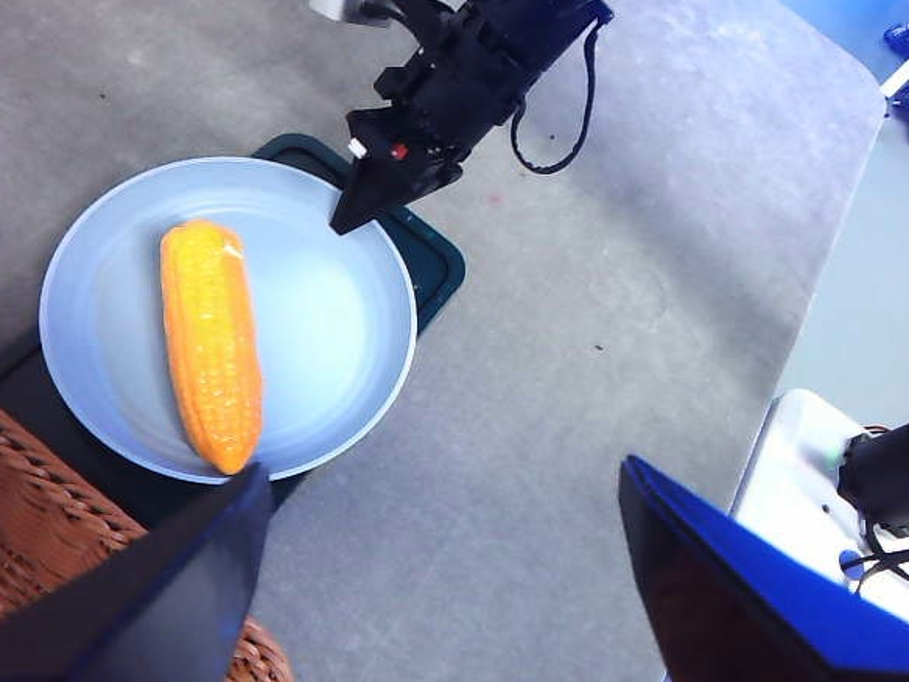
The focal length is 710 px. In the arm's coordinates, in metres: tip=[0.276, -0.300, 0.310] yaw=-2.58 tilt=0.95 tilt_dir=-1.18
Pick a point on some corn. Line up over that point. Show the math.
Corn: pixel (209, 324)
Where the gripper would land: (315, 669)
Gap right in the picture: about -0.079 m
Gap up in the picture: about 0.161 m
Picture right, in the arm's axes = (cos(yaw), sin(yaw)) = (cos(-2.58), sin(-2.58)) = (-0.846, -0.533)
Picture up, in the arm's axes = (-sin(yaw), cos(yaw)) = (0.533, -0.846)
Move = gap right * picture right + gap up * picture up = -0.079 * (-0.846, -0.533) + 0.161 * (0.533, -0.846) = (0.153, -0.094) m
New position = tip + move = (0.276, -0.300) + (0.153, -0.094) = (0.429, -0.394) m
Distance to move = sqrt(0.153^2 + (-0.094)^2) = 0.180 m
Lined up before moving (within 0.02 m)? 0.180 >= 0.02, so no
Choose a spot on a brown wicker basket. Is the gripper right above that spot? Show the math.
Brown wicker basket: pixel (22, 522)
Where the gripper would land: (315, 669)
Gap right in the picture: about -0.141 m
Gap up in the picture: about 0.051 m
Picture right, in the arm's axes = (cos(yaw), sin(yaw)) = (cos(-2.58), sin(-2.58)) = (-0.846, -0.533)
Picture up, in the arm's axes = (-sin(yaw), cos(yaw)) = (0.533, -0.846)
Move = gap right * picture right + gap up * picture up = -0.141 * (-0.846, -0.533) + 0.051 * (0.533, -0.846) = (0.146, 0.032) m
New position = tip + move = (0.276, -0.300) + (0.146, 0.032) = (0.422, -0.268) m
Distance to move = sqrt(0.146^2 + 0.032^2) = 0.149 m
Lined up (within 0.02 m)? 0.149 >= 0.02, so no
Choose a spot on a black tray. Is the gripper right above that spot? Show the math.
Black tray: pixel (19, 382)
Where the gripper would land: (315, 669)
Gap right in the picture: about -0.172 m
Gap up in the picture: about 0.131 m
Picture right, in the arm's axes = (cos(yaw), sin(yaw)) = (cos(-2.58), sin(-2.58)) = (-0.846, -0.533)
Picture up, in the arm's axes = (-sin(yaw), cos(yaw)) = (0.533, -0.846)
Move = gap right * picture right + gap up * picture up = -0.172 * (-0.846, -0.533) + 0.131 * (0.533, -0.846) = (0.215, -0.019) m
New position = tip + move = (0.276, -0.300) + (0.215, -0.019) = (0.491, -0.319) m
Distance to move = sqrt(0.215^2 + (-0.019)^2) = 0.216 m
Lined up (within 0.02 m)? 0.216 >= 0.02, so no
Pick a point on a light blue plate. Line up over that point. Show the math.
Light blue plate: pixel (333, 301)
Where the gripper would land: (315, 669)
Gap right in the picture: about -0.012 m, ignoring height (the point only appears right of the landing spot because of the viewpoint)
Gap up in the picture: about 0.207 m
Picture right, in the arm's axes = (cos(yaw), sin(yaw)) = (cos(-2.58), sin(-2.58)) = (-0.846, -0.533)
Picture up, in the arm's axes = (-sin(yaw), cos(yaw)) = (0.533, -0.846)
Move = gap right * picture right + gap up * picture up = -0.012 * (-0.846, -0.533) + 0.207 * (0.533, -0.846) = (0.120, -0.169) m
New position = tip + move = (0.276, -0.300) + (0.120, -0.169) = (0.396, -0.469) m
Distance to move = sqrt(0.120^2 + (-0.169)^2) = 0.207 m
Lined up before moving (within 0.02 m)? 0.207 >= 0.02, so no
